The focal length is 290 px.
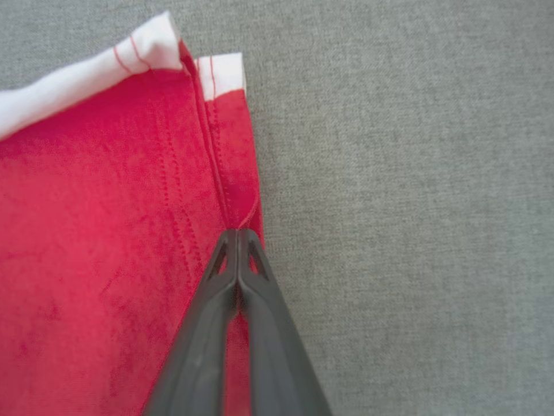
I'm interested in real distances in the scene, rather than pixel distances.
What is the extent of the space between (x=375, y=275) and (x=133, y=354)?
0.301ft

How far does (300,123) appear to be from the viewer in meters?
0.109

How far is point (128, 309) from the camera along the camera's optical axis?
0.098m

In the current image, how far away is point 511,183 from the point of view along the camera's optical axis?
11.0 centimetres

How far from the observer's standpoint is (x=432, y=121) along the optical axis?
0.362 feet

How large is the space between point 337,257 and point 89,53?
13.4cm

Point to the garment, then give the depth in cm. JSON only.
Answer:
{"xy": [52, 219], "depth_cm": 9.9}

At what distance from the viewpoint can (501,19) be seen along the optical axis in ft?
0.387

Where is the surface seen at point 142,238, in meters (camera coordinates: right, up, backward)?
(-0.049, -0.011, -0.099)

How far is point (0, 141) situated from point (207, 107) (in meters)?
0.086

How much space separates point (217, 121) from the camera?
10.2 centimetres

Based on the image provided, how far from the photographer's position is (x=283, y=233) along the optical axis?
0.106 meters

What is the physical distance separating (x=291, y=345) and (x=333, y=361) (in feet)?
0.187

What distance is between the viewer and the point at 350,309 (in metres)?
0.105

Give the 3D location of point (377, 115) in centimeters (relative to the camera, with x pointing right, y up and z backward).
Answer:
(3.7, 3.5, -11.0)
